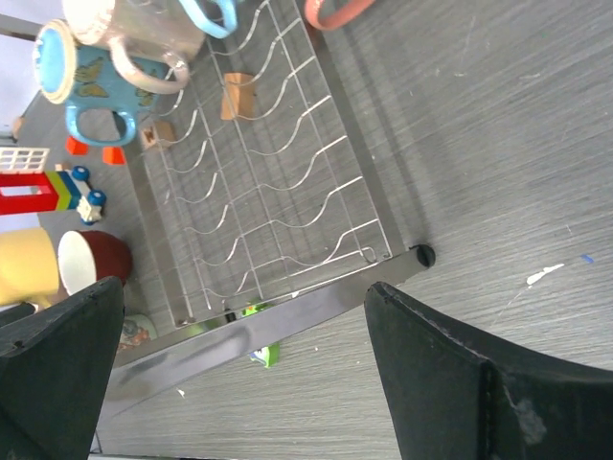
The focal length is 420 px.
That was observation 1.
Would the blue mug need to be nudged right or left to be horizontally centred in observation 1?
right
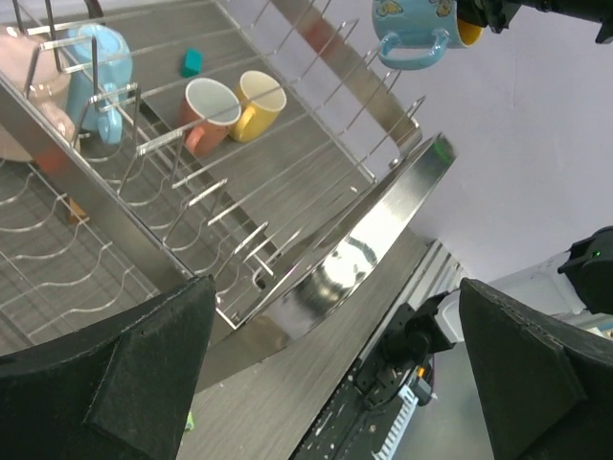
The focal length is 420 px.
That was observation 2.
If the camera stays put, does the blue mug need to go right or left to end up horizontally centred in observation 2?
left
